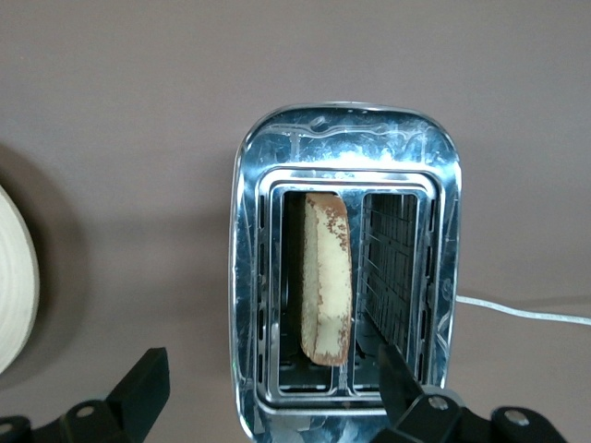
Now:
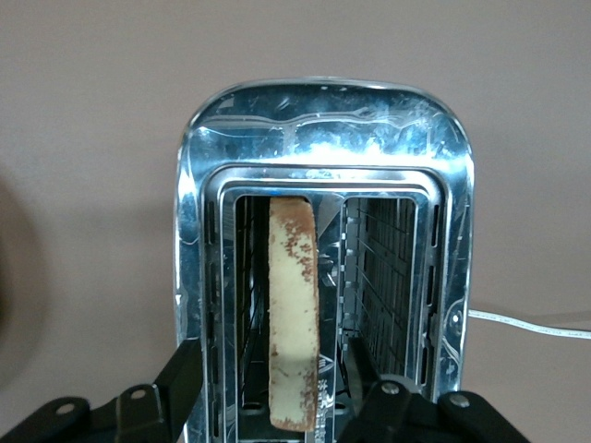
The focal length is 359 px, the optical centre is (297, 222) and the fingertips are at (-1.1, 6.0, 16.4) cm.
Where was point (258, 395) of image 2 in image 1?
[288, 357]
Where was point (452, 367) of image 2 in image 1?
[445, 326]
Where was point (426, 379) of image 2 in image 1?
[425, 335]
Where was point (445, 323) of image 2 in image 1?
[440, 290]
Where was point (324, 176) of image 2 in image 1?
[348, 177]
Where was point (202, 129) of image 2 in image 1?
[258, 140]
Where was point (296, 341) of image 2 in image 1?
[336, 292]
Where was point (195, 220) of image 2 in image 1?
[251, 209]
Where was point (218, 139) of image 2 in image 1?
[270, 148]
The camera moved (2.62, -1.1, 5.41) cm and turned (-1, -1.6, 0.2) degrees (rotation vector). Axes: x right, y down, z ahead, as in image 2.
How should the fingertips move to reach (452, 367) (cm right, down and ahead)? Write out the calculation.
In image 1: (445, 326)
Lens distortion: small
With the camera's turn undone = (445, 326) rotated by (1, 1.6, -0.2) degrees = (456, 320)
Shift in y = 320 − 367 = -47 px
Pixels from centre = 320 − 222 = 98 px
Depth = (focal length × move down − pixels from centre × move ahead) / shift = (359 × (-1.1) − 98 × 5.41) / (-47) = (-394.9 − 530.18) / (-47) = -925.08 / (-47) = 19.7 cm
Right of the camera ≈ 8.6 cm
Down from the camera ≈ 8.1 cm
Offset = (right, down, depth) − fingertips = (8.6, 8.1, 19.7) − (-1.1, 6.0, 16.4) = (9.7, 2.1, 3.3) cm
Would the fingertips close on that exact spot? no
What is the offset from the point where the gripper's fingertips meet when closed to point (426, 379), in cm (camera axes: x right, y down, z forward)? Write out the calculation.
In image 1: (425, 335)
Lens distortion: small
With the camera's turn undone = (425, 335) rotated by (1, 1.6, -0.2) degrees = (436, 329)
Shift in y = 329 − 379 = -50 px
Pixels from centre = 329 − 222 = 107 px
Depth = (focal length × move down − pixels from centre × move ahead) / shift = (359 × (-1.1) − 107 × 5.41) / (-50) = (-394.9 − 578.87) / (-50) = -973.77 / (-50) = 19.5 cm
Right of the camera = (x − centre x) × depth / focal length = (426 − 297) × 19.5 / 359 = 7.0 cm
Down from the camera = (y − centre y) × depth / focal length = (379 − 222) × 19.5 / 359 = 8.5 cm
Offset = (right, down, depth) − fingertips = (7.0, 8.5, 19.5) − (-1.1, 6.0, 16.4) = (8.1, 2.5, 3.1) cm
Would the fingertips close on that exact spot? no
